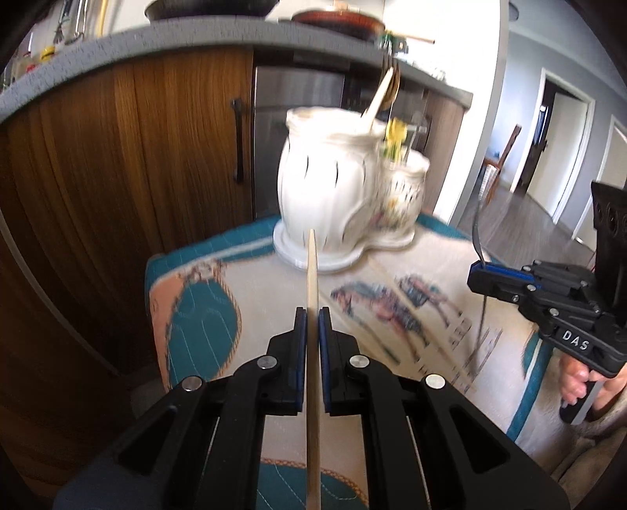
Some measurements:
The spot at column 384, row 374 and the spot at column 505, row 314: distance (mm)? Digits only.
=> 275
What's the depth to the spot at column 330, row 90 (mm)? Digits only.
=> 401
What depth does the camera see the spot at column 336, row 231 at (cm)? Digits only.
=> 21.0
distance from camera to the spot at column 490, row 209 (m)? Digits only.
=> 1.819
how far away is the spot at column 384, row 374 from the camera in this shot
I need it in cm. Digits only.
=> 7.1
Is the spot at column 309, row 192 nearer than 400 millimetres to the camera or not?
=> Yes
